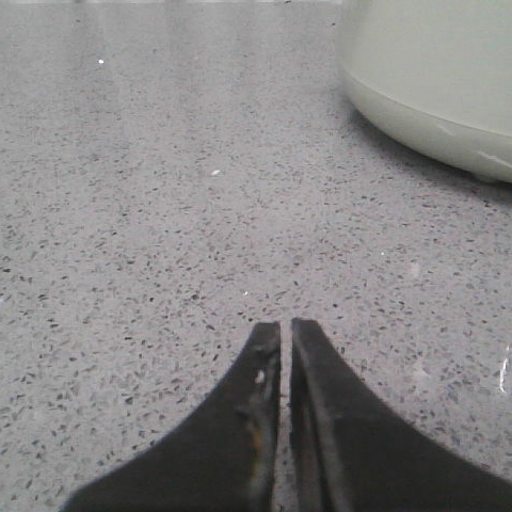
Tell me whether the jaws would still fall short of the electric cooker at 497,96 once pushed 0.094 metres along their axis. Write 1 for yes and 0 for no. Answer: 1
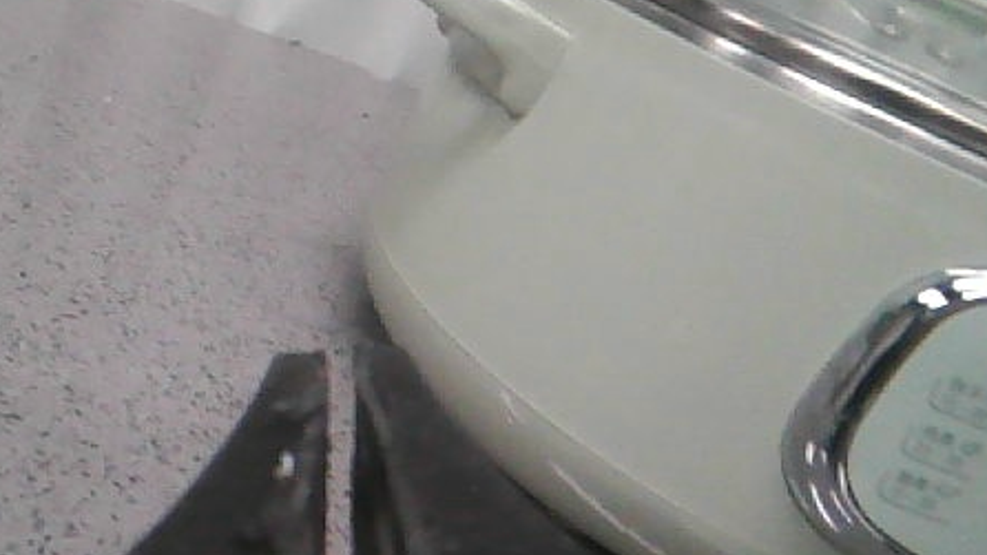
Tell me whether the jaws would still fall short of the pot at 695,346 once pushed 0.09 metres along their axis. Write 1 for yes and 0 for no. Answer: 1
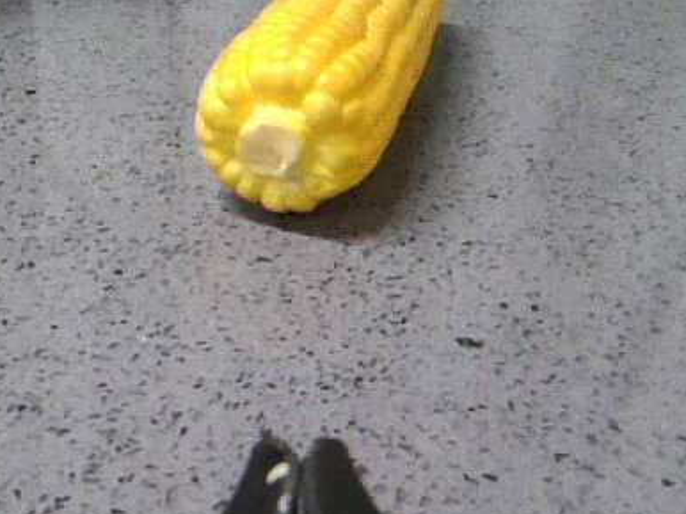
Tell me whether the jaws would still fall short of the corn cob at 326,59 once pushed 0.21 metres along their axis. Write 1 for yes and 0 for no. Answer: 0
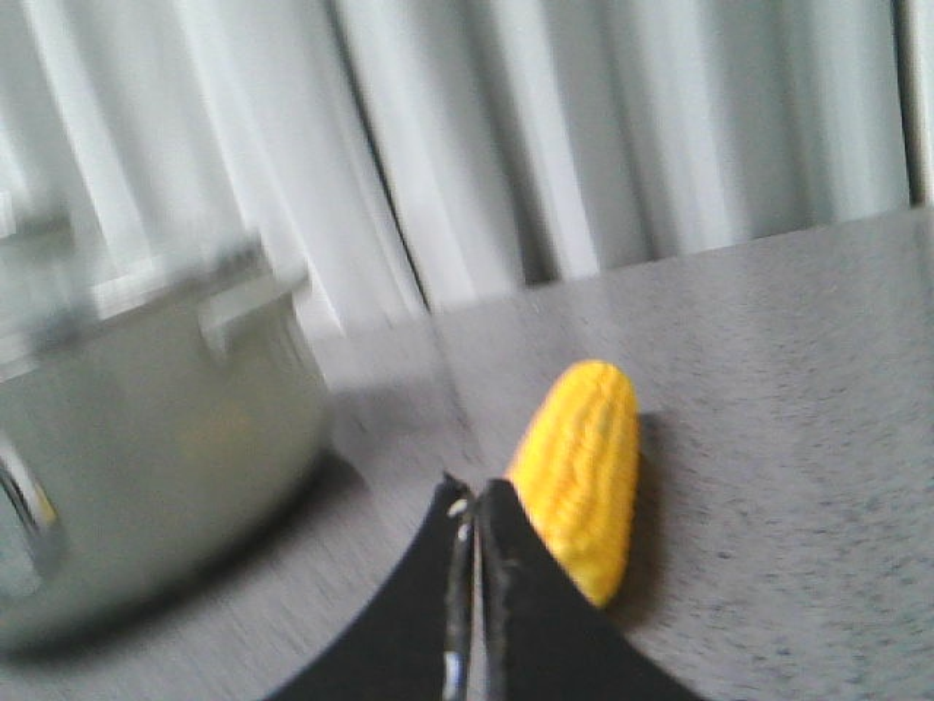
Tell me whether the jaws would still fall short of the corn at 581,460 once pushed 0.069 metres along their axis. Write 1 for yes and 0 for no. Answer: 1
